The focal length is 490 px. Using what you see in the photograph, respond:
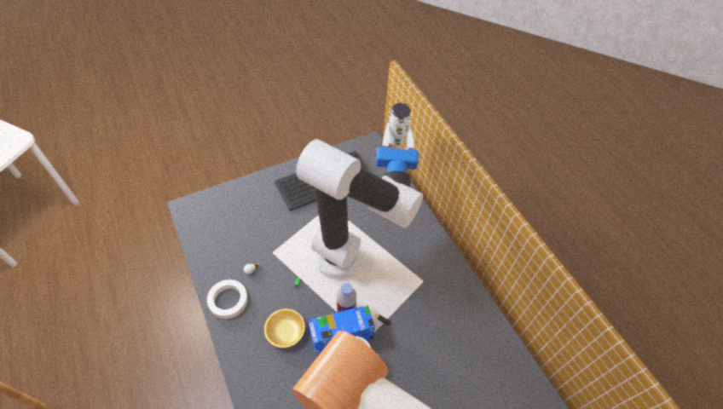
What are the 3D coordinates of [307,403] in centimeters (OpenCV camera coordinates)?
(-8.0, 29.3, 71.7)

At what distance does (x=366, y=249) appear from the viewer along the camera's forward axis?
4.830 ft

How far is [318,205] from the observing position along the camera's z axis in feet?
3.818

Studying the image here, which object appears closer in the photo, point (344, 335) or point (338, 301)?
point (344, 335)

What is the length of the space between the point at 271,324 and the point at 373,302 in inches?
11.20

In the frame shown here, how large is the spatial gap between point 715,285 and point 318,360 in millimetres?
2270

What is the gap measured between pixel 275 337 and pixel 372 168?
2.146ft

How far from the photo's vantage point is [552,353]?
1272 mm

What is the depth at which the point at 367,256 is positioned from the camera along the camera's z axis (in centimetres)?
145.9

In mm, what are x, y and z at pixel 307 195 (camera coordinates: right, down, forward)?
(-173, -29, 1562)

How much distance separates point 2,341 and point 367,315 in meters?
1.677

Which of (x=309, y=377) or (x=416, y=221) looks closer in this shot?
(x=309, y=377)

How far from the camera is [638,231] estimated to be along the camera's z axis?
94.47 inches

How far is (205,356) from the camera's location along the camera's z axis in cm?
198.0

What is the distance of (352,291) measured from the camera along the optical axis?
1256mm

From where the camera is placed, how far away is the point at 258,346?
129.1 centimetres

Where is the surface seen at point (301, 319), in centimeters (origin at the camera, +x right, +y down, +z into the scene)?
(-16.2, 31.1, 131.3)

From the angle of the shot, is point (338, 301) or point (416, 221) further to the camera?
point (416, 221)

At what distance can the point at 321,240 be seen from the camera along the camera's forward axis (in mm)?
1333

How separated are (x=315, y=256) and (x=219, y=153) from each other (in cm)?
141.7

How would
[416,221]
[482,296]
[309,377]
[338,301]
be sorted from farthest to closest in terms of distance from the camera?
[416,221], [482,296], [338,301], [309,377]

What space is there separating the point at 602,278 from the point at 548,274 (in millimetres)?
1274

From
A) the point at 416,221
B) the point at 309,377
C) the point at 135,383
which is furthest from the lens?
the point at 135,383
